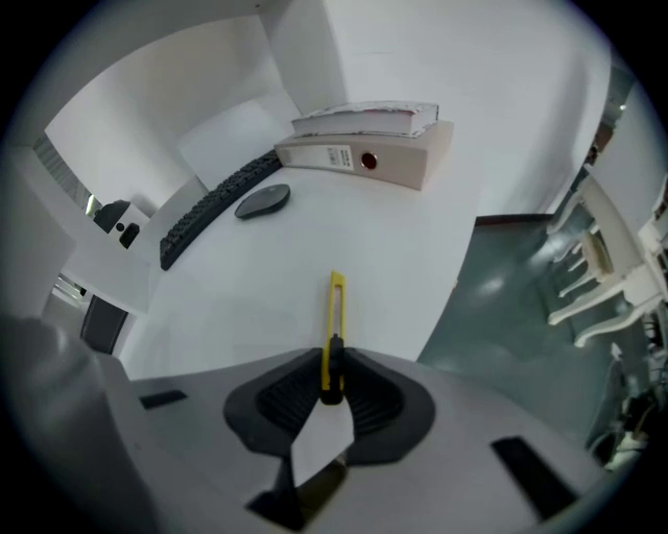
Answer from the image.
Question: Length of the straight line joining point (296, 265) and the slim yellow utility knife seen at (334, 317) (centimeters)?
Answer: Just about 6.9cm.

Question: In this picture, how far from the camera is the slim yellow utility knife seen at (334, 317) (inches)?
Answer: Roughly 4.9in from the viewpoint.

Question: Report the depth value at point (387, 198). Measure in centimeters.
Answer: About 18.7cm from the camera.

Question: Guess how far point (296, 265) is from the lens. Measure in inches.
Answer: I'd estimate 6.3in.

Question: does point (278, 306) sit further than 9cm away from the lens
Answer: Yes.

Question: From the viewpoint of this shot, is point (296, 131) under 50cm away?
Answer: Yes.

